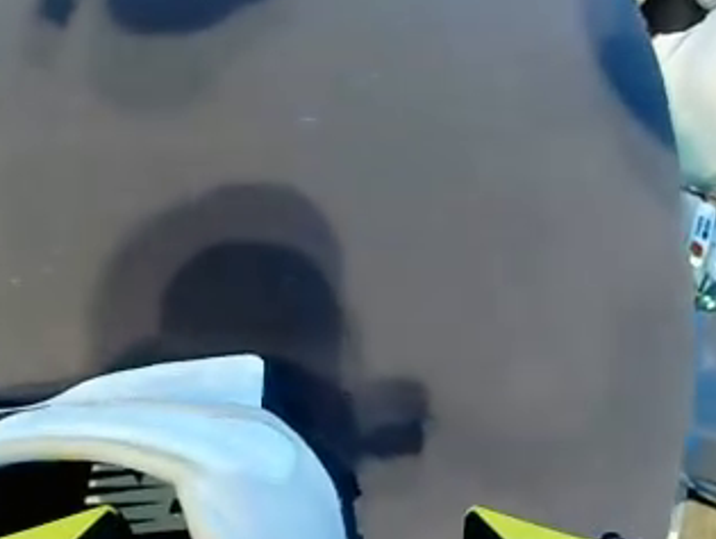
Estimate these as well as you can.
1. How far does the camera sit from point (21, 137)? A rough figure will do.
170 mm
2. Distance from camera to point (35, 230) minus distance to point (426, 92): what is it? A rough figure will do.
-49 mm
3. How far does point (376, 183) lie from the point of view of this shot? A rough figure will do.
204 mm
